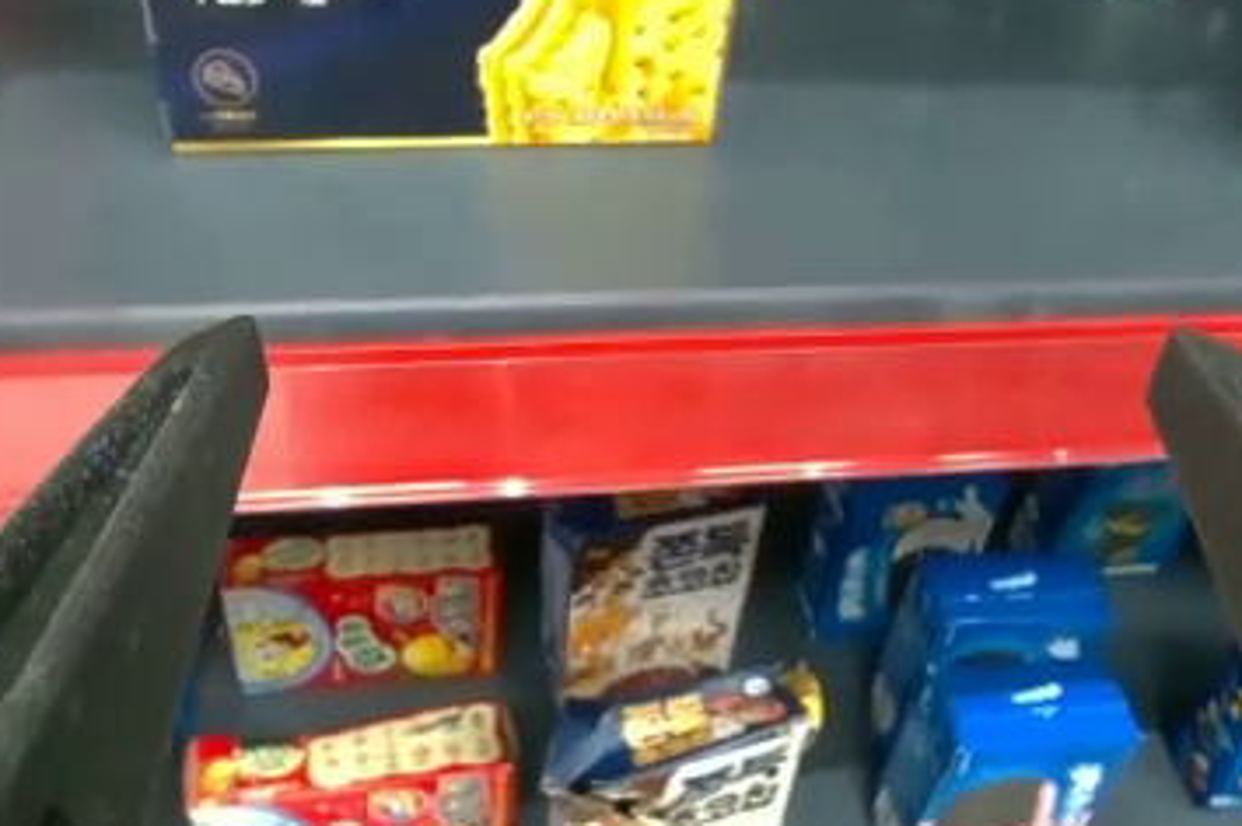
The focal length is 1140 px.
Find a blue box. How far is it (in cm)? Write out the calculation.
Location: (1019, 740)
Edges: (883, 778), (1110, 778)
Size in the image = 1110 − 883 = 227 px
True size ≈ 11.2 cm
Depth = focal length × true size / size in the image = 1140 × 11.2 / 227 = 56.2 cm
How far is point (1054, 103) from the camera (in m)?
0.39
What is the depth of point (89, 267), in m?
0.27
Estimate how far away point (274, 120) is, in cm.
31.3
